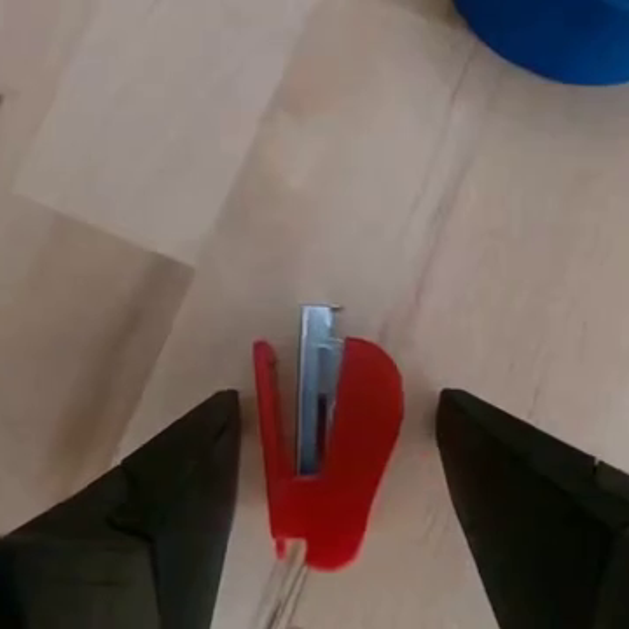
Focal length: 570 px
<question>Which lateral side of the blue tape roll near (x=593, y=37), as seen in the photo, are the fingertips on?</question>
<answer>left</answer>
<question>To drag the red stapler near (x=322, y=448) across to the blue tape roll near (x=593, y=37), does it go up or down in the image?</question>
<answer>up</answer>
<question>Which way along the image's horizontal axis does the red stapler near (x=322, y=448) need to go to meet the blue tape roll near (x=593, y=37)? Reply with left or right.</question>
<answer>right</answer>
